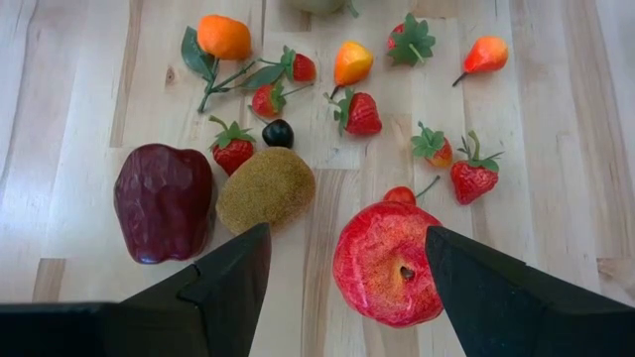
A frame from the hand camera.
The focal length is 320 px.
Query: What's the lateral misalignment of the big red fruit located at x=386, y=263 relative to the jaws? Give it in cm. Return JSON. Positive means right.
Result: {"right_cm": 2.7}
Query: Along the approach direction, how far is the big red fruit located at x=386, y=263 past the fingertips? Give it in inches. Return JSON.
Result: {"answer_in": 2.4}
